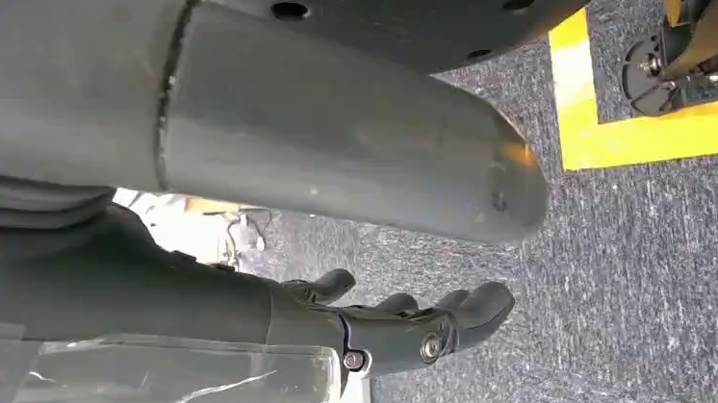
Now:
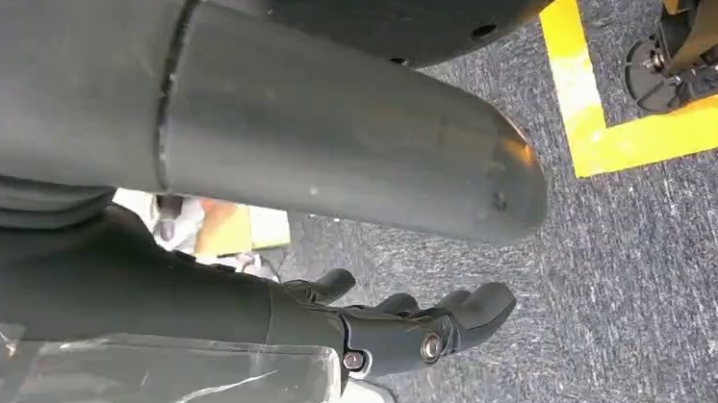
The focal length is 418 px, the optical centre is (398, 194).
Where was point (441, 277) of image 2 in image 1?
[423, 253]
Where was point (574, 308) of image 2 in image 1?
[547, 295]
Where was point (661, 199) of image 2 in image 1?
[642, 199]
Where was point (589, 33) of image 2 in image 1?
[592, 26]
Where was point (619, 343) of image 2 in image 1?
[586, 332]
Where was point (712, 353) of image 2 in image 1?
[671, 348]
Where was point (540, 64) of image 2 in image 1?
[541, 53]
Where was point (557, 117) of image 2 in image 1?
[552, 108]
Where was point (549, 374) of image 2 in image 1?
[517, 355]
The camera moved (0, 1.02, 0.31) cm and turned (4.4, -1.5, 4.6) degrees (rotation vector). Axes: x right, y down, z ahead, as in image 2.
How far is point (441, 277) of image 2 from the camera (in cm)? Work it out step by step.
Same point in image 1: (423, 253)
Lens distortion: small
Without the rotation = (423, 253) rotated by (-4.4, 1.5, -4.6) degrees = (440, 284)
Disparity in y = 284 - 277 = 7 px, too small to triangulate
Depth by eye: about 56.2 cm
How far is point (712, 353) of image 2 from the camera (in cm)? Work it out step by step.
Same point in image 1: (671, 348)
Lens distortion: small
Without the rotation = (671, 348) rotated by (-4.4, 1.5, -4.6) degrees = (709, 365)
Disparity in y = 365 - 353 = 12 px
Pixels from centre = 365 - 194 = 171 px
Depth = (focal length * move down - pixels from centre * move ahead) / disparity = (418 * 1.02 - 171 * 0.31) / 12 = (426.36 - 53.01) / 12 = 373.35 / 12 = 31.1 cm
